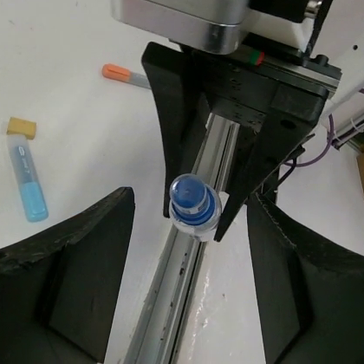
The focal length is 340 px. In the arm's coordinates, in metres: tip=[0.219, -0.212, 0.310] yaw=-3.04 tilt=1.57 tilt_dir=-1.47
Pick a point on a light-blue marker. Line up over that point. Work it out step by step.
Light-blue marker: pixel (29, 184)
Going straight down, the gripper lands at: (47, 330)
Error right in the image ≈ -0.066 m
Error up in the image ≈ 0.147 m
Image right, in the arm's axes = (cos(yaw), sin(yaw)) = (cos(-3.04), sin(-3.04)) = (-0.995, -0.101)
Image up, in the arm's axes = (-sin(yaw), cos(yaw)) = (0.101, -0.995)
Move = error right × image right + error up × image up = -0.066 × (-0.995, -0.101) + 0.147 × (0.101, -0.995) = (0.081, -0.140) m
Target = tip + move = (0.219, -0.212) + (0.081, -0.140) = (0.300, -0.352) m
Length of the move = √(0.081² + (-0.140)²) = 0.162 m
Lined up to begin with (within 0.02 m)? 0.162 ≥ 0.02, so no
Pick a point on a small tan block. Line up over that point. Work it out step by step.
Small tan block: pixel (21, 127)
Going straight down, the gripper lands at: (47, 330)
Error right in the image ≈ -0.100 m
Error up in the image ≈ 0.227 m
Image right, in the arm's axes = (cos(yaw), sin(yaw)) = (cos(-3.04), sin(-3.04)) = (-0.995, -0.101)
Image up, in the arm's axes = (-sin(yaw), cos(yaw)) = (0.101, -0.995)
Move = error right × image right + error up × image up = -0.100 × (-0.995, -0.101) + 0.227 × (0.101, -0.995) = (0.122, -0.216) m
Target = tip + move = (0.219, -0.212) + (0.122, -0.216) = (0.341, -0.428) m
Length of the move = √(0.122² + (-0.216)²) = 0.248 m
Lined up to begin with (within 0.02 m)? 0.248 ≥ 0.02, so no
